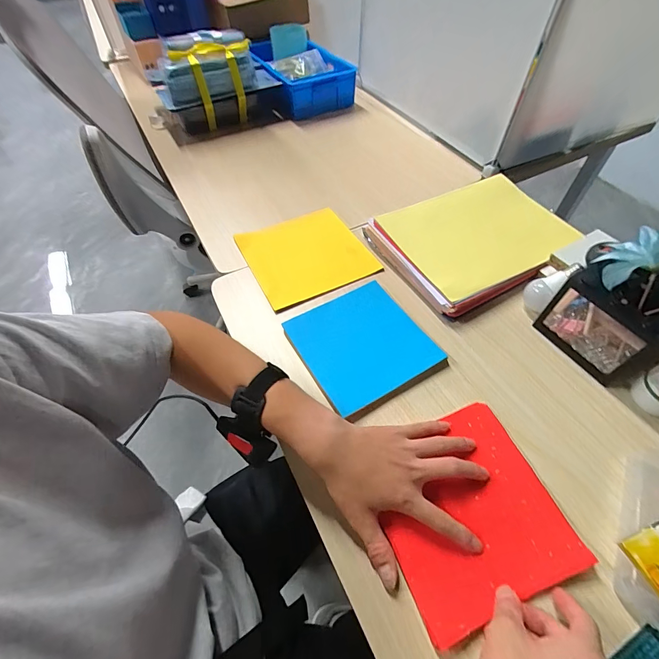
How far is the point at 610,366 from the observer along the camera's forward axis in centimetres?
44.7

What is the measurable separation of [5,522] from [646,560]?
0.491m

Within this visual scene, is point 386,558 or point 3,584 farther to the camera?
point 386,558

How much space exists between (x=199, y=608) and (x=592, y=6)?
3.255 feet

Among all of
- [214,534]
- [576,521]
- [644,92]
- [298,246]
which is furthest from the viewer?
[644,92]

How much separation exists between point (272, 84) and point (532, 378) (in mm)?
932

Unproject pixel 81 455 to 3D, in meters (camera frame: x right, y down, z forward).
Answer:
(-0.204, 0.103, 0.284)

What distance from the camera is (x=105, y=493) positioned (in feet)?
1.015

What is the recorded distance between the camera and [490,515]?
1.187 feet

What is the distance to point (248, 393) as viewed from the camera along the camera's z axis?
1.195 feet

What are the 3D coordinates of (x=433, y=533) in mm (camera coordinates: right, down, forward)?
(106, 207, 351)

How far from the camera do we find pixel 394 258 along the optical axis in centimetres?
57.1

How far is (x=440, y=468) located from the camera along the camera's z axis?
1.176 feet

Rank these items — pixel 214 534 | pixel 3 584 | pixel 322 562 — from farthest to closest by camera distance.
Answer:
pixel 322 562 > pixel 214 534 > pixel 3 584

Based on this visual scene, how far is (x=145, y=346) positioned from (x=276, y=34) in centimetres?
116.5

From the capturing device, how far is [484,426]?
415 mm

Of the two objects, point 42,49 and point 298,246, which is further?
point 42,49

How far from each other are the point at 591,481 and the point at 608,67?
0.764 meters

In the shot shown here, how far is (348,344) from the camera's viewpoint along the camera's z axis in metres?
0.507

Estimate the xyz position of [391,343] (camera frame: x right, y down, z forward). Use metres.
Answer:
(0.090, 0.020, 0.503)

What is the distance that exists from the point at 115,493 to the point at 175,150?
850mm

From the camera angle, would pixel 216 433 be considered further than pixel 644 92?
Yes

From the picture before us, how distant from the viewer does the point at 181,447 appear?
44.47 inches
